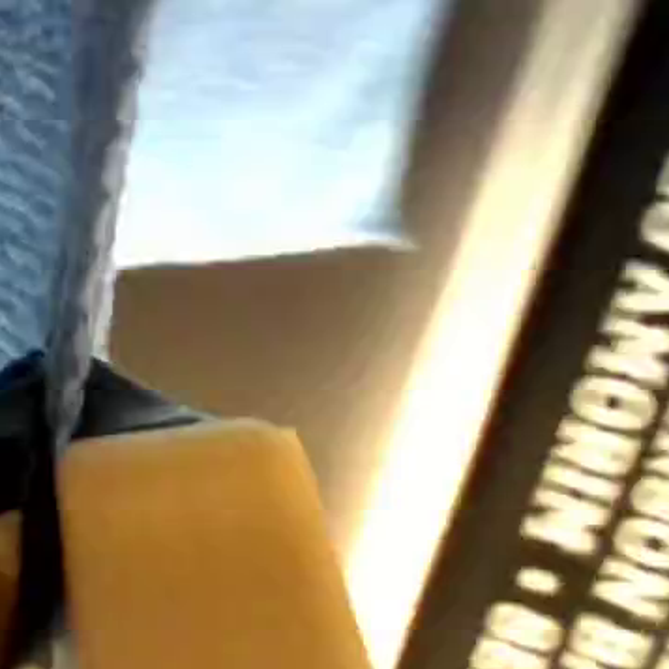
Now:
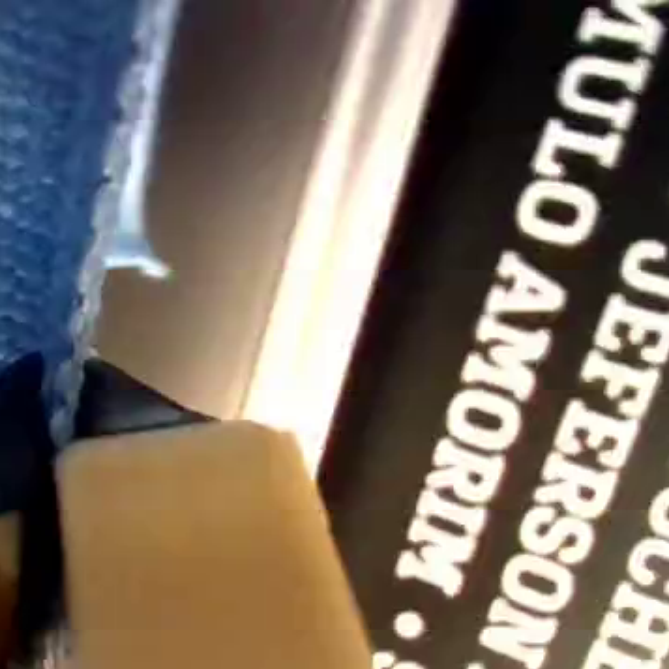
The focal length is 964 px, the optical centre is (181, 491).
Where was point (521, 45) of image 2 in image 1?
[668, 89]
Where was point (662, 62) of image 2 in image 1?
out of view
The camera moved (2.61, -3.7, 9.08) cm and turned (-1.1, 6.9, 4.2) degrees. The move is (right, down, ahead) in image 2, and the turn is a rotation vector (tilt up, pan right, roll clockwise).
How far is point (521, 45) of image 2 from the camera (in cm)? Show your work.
In image 1: (668, 89)
Lens distortion: too large to triangulate
Depth by eye ≈ 36.3 cm
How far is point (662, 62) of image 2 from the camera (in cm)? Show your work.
In image 1: out of view, so can't triangulate
Depth by eye ≈ 34.5 cm
